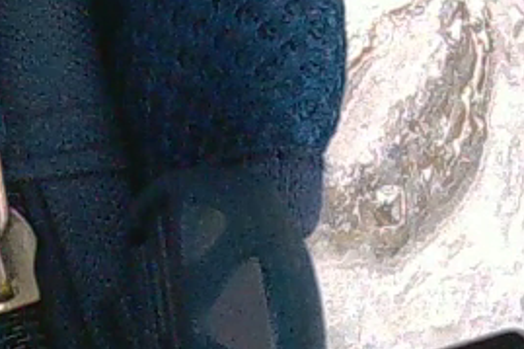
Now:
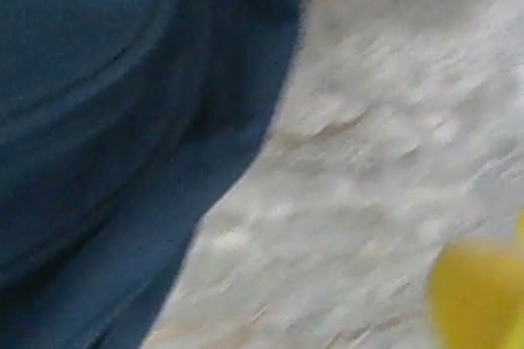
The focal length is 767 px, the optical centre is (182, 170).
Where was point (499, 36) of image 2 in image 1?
out of view
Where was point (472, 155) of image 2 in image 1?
out of view
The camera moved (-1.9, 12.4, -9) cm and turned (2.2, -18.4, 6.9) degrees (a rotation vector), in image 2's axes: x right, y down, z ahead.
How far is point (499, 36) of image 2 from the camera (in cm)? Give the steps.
Match in image 1: out of view, so can't triangulate
Estimated depth ≈ 29.9 cm
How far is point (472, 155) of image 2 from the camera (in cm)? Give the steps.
Match in image 1: out of view, so can't triangulate
Estimated depth ≈ 29.1 cm
